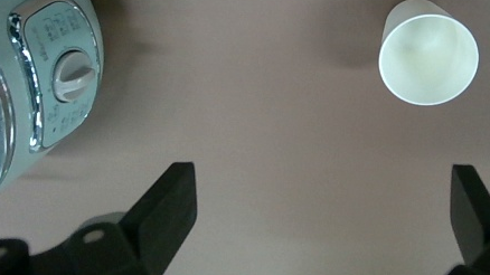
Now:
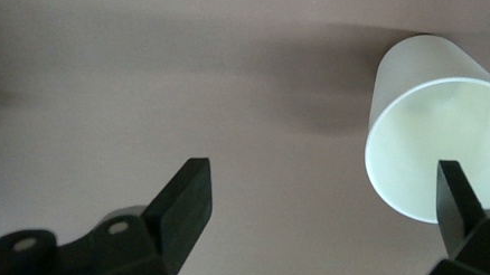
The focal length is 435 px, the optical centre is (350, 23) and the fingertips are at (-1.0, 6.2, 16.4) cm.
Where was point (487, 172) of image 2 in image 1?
[452, 80]
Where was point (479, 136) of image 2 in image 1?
[449, 62]
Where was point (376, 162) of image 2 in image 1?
[384, 71]
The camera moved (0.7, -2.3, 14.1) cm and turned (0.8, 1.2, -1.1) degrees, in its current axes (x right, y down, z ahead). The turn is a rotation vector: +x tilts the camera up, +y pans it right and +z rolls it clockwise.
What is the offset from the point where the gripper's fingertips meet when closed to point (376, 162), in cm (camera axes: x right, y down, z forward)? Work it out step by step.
Match in image 1: (384, 71)
Lens distortion: small
Corrected for the turn = (384, 71) rotated by (-0.8, -1.2, 1.1) degrees = (374, 78)
Shift in y = 78 - 162 = -84 px
Pixels from centre = 78 - 23 = 55 px
Depth = (focal length * move down - pixels from centre * move ahead) / shift = (435 * (-2.3) - 55 * 14.1) / (-84) = (-1000.5 - 775.5) / (-84) = -1776 / (-84) = 21.1 cm
Right of the camera = (x - centre x) * depth / focal length = (376 - 350) * 21.1 / 435 = 1.3 cm
Down from the camera = (y - centre y) * depth / focal length = (162 - 23) * 21.1 / 435 = 6.7 cm
Offset = (right, down, depth) - fingertips = (1.3, 6.7, 21.1) - (-1.0, 6.2, 16.4) = (2.3, 0.5, 4.7) cm
Between the fingers? no
